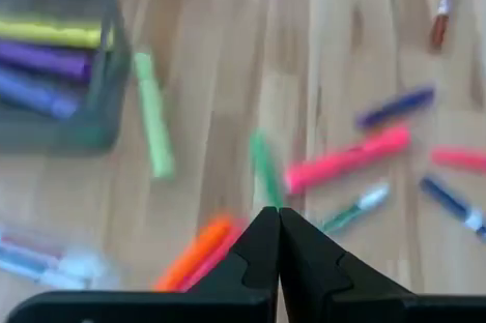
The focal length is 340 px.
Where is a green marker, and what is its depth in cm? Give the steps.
Location: (149, 90)
Edge pixels: (142, 53), (165, 177)
Size in the image = sqrt((165 - 142)^2 + (177 - 53)^2) = 126 px
Actual size ≈ 11.4 cm
Distance = focal length * actual size / size in the image = 340 * 11.4 / 126 = 30.8 cm
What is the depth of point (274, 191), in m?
0.279
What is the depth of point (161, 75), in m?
0.308
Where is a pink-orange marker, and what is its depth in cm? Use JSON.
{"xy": [310, 173], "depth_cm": 28.0}
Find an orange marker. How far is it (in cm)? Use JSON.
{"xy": [209, 240], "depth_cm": 25.8}
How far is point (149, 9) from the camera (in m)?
0.328
